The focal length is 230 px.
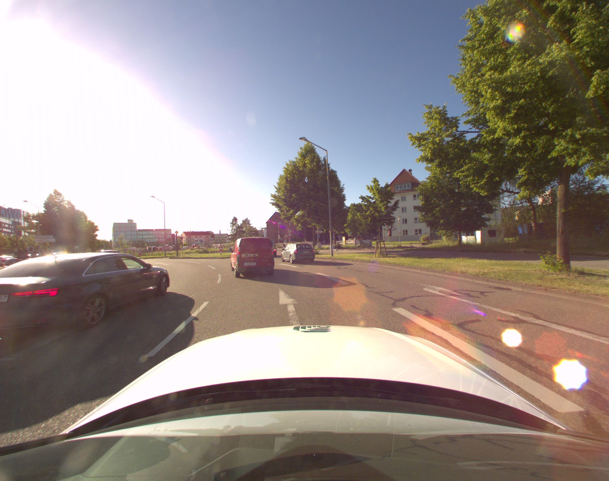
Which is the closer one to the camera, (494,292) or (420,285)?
(494,292)

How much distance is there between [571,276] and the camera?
6.83 meters

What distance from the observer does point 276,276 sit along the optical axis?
1019 centimetres

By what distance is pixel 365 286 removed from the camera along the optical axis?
23.9ft

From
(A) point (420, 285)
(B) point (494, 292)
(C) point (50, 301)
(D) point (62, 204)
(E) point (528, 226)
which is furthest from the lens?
(D) point (62, 204)

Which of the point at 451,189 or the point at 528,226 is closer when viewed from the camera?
the point at 451,189

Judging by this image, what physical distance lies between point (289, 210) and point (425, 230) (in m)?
39.6

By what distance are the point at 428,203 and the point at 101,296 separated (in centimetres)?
2162

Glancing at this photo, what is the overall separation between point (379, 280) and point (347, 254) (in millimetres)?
13004

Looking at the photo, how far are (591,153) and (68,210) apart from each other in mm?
71827

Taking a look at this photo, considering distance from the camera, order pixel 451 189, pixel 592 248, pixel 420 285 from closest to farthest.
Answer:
pixel 420 285
pixel 592 248
pixel 451 189

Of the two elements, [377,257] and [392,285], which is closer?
[392,285]

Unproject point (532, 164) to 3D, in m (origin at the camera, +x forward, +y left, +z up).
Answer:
(8.63, -8.49, 2.81)

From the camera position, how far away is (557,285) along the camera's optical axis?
18.9 ft

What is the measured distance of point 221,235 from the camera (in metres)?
30.3

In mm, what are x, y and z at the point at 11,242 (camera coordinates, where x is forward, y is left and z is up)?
(62824, 82008, -841)

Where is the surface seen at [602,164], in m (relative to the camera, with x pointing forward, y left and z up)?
(6.23, -8.03, 2.01)

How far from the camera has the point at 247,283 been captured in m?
8.46

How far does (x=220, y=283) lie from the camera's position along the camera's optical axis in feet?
28.4

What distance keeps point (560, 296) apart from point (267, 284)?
7948 millimetres

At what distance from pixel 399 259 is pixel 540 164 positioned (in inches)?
306

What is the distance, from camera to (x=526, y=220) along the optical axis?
19226 mm

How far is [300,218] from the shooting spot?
27758mm
